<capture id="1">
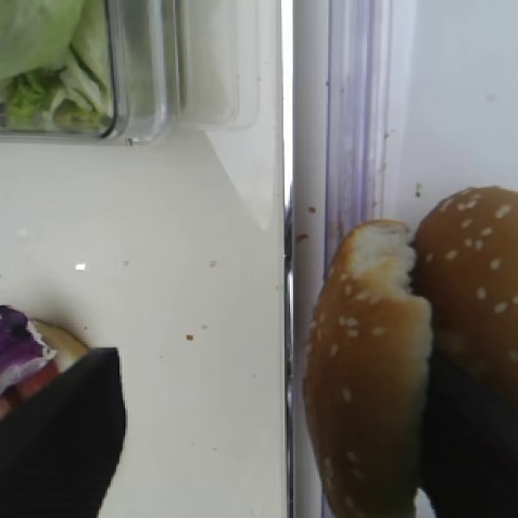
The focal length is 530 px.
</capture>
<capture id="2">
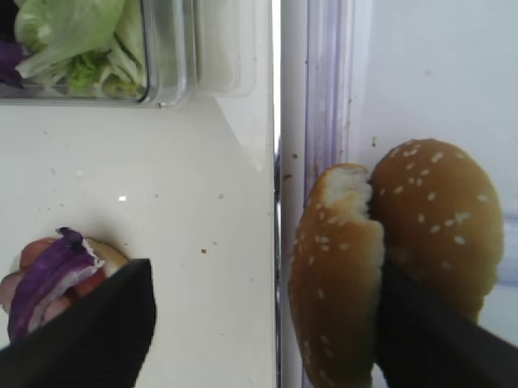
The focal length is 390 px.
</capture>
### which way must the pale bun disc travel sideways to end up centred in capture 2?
Left.

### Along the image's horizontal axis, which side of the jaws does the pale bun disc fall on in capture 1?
Right.

